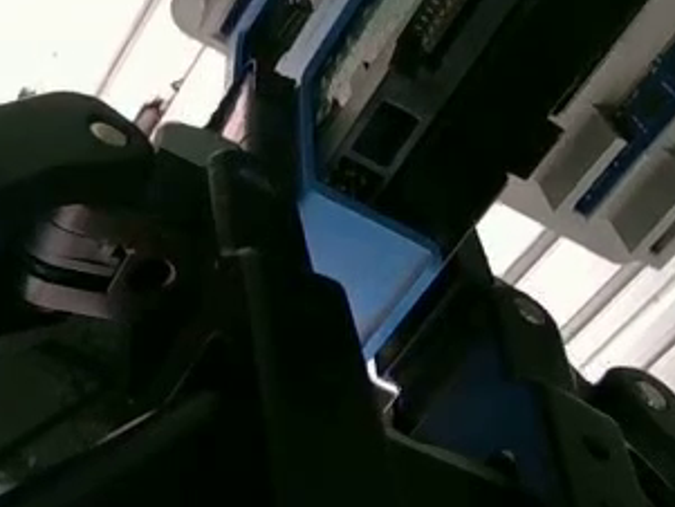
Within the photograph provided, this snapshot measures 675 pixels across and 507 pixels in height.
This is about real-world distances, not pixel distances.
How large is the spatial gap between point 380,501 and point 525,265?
30.3 cm

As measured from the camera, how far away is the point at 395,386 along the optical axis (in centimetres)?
14.6

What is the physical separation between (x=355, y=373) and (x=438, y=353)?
1.85 inches

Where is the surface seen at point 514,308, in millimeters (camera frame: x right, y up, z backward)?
(25, -8, -129)

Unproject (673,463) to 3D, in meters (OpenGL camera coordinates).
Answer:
(0.043, -0.027, -0.116)

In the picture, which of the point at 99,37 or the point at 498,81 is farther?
the point at 99,37

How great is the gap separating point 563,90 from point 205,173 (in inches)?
1.94

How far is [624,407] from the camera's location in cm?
12.4

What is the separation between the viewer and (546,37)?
0.116m

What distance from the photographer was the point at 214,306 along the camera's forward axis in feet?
0.319

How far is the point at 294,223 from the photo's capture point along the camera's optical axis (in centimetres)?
11.5

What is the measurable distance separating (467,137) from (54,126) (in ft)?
0.180

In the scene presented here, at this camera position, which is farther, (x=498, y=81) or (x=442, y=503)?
(x=498, y=81)

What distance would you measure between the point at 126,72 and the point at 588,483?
25.8cm

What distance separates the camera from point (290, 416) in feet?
0.261

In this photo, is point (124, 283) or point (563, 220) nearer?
point (124, 283)

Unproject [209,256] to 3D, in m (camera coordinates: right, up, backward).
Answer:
(-0.016, 0.000, -0.112)

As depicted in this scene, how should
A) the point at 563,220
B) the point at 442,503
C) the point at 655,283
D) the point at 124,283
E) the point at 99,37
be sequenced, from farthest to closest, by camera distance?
the point at 655,283
the point at 563,220
the point at 99,37
the point at 124,283
the point at 442,503

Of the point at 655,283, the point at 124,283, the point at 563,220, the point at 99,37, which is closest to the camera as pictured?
the point at 124,283

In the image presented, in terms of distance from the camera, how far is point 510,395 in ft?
0.365

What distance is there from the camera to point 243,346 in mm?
87

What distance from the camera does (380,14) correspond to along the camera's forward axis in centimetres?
13.6
